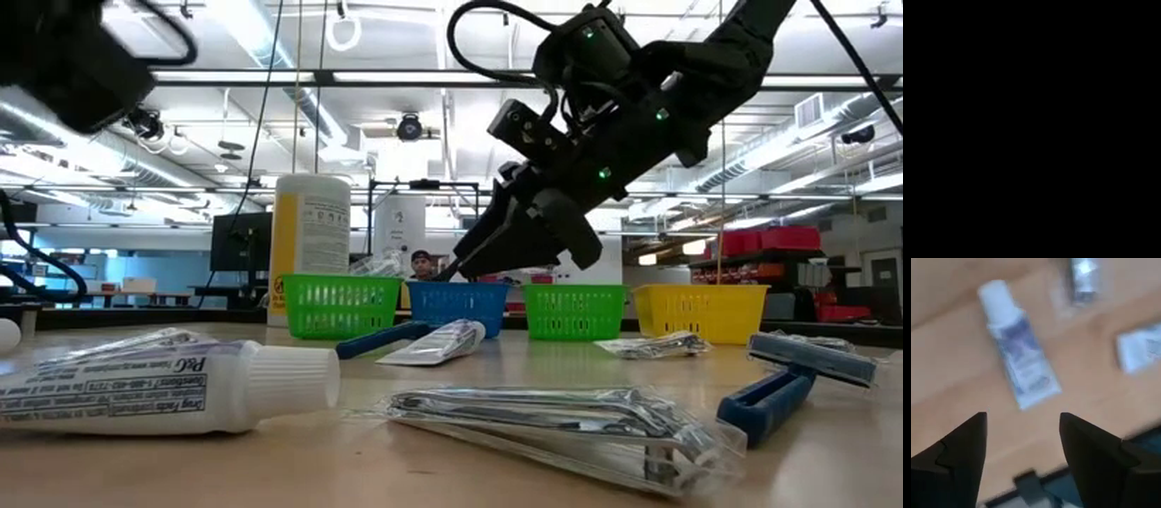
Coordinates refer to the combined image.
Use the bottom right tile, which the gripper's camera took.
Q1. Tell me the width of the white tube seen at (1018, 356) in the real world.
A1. 2.6 cm.

